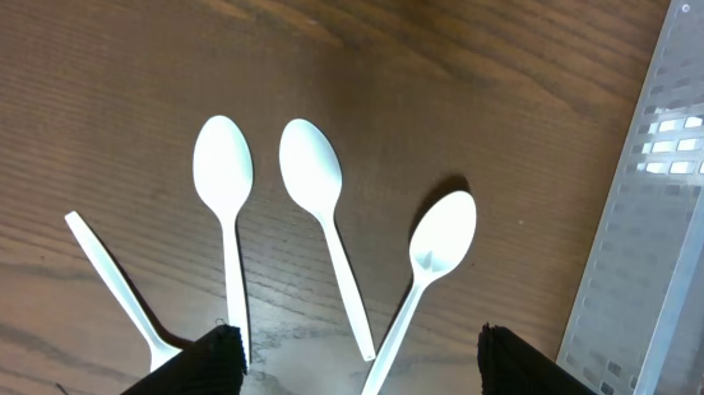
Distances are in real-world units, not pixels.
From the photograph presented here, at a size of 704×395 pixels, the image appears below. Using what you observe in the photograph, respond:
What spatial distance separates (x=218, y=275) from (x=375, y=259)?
4.12 inches

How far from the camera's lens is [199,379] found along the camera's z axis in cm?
7.3

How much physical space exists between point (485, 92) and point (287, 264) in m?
0.17

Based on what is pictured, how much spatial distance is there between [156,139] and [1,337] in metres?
0.16

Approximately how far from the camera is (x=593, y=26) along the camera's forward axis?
0.28 meters

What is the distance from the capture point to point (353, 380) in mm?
285

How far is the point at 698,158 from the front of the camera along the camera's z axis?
226 mm

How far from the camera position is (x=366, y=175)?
275 millimetres

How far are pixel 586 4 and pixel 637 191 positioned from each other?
0.427ft

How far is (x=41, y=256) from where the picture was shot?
26.6cm

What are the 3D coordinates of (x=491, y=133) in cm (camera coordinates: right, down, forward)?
(9.4, -4.3, 27.9)

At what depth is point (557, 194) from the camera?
285 mm

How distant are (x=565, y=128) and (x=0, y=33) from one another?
36.7cm

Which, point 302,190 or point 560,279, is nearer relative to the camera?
point 302,190

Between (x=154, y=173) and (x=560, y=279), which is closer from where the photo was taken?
(x=154, y=173)

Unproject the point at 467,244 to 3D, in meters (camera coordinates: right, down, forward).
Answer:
(0.076, 0.031, 0.272)

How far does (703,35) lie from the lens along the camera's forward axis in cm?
25.2

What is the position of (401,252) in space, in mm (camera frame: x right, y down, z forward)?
(33, 38, 281)

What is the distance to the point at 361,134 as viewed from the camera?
10.77 inches

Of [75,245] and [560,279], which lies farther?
[560,279]

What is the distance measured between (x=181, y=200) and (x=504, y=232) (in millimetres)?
217
